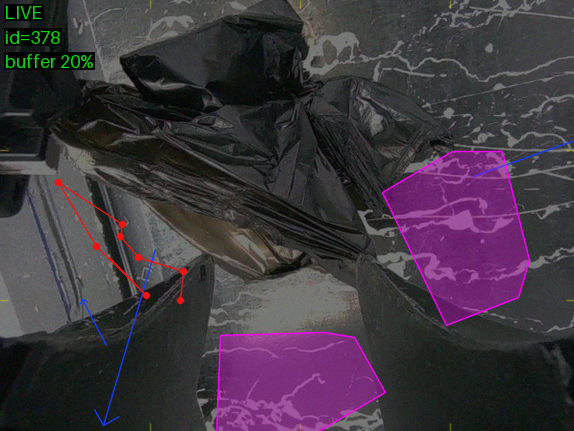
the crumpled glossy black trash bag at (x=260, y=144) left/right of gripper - Left
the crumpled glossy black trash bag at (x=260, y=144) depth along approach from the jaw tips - 63 mm
